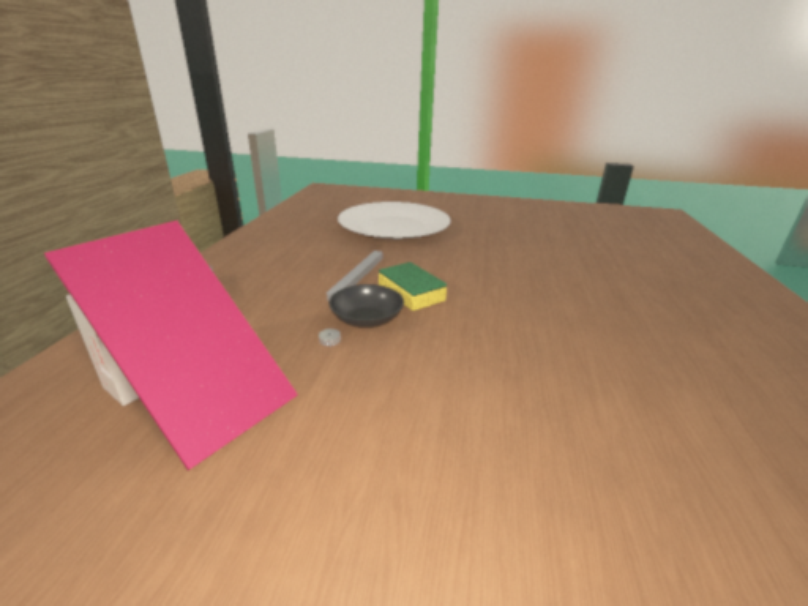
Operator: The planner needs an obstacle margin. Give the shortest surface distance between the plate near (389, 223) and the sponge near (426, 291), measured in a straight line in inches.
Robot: 5.0
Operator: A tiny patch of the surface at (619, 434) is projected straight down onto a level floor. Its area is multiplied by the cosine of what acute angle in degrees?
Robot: 0
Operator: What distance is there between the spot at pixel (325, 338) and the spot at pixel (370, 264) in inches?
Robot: 8.6
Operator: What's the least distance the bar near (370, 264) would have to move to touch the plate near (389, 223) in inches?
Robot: 2.0
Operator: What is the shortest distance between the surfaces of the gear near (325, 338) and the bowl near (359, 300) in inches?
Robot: 0.5
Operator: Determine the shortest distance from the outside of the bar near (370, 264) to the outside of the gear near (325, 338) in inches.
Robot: 3.3
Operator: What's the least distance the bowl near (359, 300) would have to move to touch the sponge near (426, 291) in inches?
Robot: 0.5
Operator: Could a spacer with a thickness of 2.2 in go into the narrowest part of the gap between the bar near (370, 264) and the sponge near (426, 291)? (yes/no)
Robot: no
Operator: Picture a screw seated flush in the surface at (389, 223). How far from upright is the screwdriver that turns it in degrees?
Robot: 1
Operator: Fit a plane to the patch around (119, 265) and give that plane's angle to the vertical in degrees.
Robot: 49
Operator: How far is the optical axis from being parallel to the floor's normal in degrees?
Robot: 61
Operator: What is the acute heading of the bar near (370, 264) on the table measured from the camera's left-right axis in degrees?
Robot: 70
